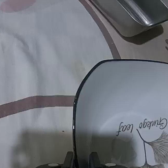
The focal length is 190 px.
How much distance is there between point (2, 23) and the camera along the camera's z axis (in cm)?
21.1

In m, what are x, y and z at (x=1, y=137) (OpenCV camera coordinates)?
(-0.076, 0.047, 0.160)

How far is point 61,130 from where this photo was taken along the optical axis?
18.4 centimetres

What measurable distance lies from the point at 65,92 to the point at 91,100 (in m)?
0.04

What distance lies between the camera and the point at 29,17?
0.752 feet

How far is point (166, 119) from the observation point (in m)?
0.23

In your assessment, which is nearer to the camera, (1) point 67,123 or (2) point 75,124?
(2) point 75,124

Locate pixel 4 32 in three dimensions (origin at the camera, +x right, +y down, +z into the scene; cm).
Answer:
(-9.1, -6.3, 20.8)

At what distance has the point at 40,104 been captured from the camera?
0.19m

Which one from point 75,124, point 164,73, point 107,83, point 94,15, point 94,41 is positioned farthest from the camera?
point 94,15

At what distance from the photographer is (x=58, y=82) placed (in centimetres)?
20.5

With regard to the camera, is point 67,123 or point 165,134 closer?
point 67,123

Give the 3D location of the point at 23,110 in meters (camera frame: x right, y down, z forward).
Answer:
(-0.058, 0.025, 0.179)

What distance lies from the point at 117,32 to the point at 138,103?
0.378 ft

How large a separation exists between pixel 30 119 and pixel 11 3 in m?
0.16

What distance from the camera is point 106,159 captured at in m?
0.18

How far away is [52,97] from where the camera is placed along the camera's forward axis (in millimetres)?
195

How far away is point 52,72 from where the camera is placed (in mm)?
208

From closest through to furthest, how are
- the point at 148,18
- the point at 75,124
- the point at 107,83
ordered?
1. the point at 75,124
2. the point at 107,83
3. the point at 148,18

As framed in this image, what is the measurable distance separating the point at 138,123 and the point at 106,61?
3.28 inches

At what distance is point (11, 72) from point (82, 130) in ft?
0.31

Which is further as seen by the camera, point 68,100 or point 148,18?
point 148,18

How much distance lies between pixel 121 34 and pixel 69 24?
0.08 metres
